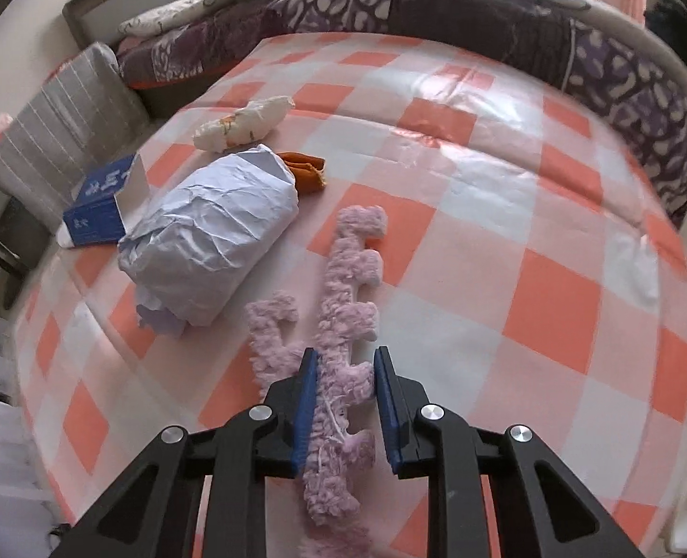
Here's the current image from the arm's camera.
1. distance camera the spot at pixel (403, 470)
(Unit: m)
0.063 metres.
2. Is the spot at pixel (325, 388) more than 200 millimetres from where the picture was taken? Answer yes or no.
No.
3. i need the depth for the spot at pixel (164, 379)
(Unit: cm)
13.8 centimetres.
